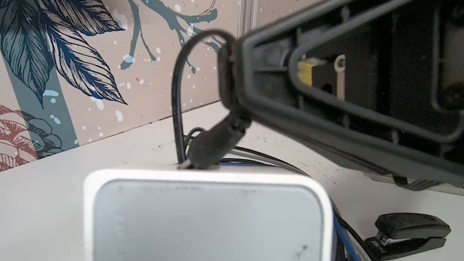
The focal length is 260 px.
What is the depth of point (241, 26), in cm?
82.6
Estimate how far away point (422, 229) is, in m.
0.307
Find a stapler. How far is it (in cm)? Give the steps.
Pixel: (410, 233)
Opposite edges: (402, 212), (412, 254)
Apparent size = √((412 − 402)² + (254 − 212)²) = 43 px
True size ≈ 5.3 cm
Depth = focal length × true size ÷ apparent size = 260 × 5.3 ÷ 43 = 32.0 cm
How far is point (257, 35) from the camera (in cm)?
5.9
